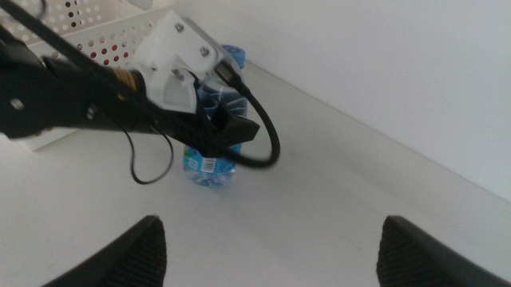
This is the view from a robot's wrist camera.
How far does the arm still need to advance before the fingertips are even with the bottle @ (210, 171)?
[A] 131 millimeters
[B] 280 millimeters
[B] 280 millimeters

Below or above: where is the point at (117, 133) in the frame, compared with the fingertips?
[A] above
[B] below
[A] above

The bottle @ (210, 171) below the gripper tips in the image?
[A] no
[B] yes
[A] no

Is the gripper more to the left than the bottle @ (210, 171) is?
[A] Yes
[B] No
[B] No

